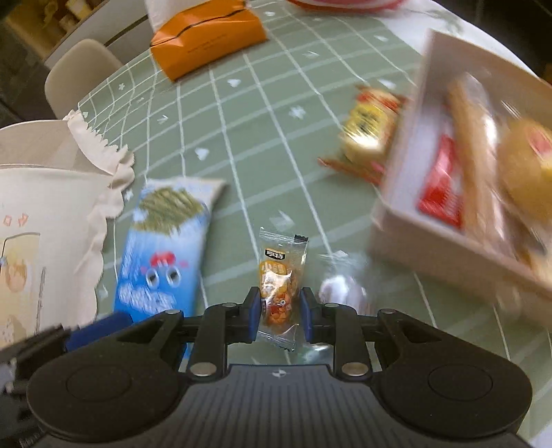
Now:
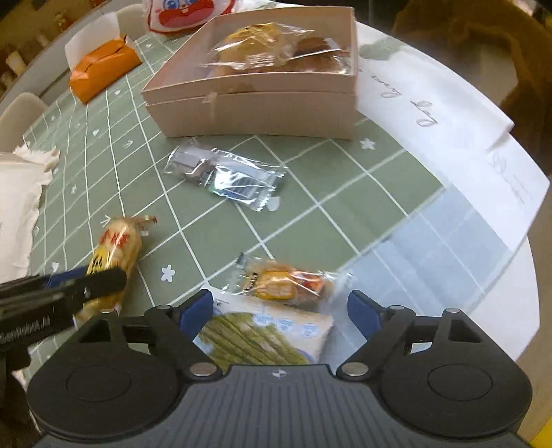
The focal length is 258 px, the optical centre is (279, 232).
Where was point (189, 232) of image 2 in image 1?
hidden
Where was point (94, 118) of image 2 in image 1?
[195, 118]
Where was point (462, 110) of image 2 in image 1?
out of view
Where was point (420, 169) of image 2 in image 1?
out of view
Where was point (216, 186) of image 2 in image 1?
hidden
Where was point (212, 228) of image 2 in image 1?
hidden
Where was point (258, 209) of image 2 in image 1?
hidden
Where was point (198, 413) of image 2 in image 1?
on the gripper
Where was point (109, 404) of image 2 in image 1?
on the gripper
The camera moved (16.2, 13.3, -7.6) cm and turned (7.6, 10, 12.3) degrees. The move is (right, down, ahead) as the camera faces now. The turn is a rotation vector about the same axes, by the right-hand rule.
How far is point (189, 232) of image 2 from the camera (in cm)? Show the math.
In image 1: hidden, so can't triangulate
Depth ≈ 20.4 cm
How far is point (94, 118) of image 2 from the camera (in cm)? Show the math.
In image 1: (195, 118)
Lens distortion: too large to triangulate
Depth ≈ 33.5 cm
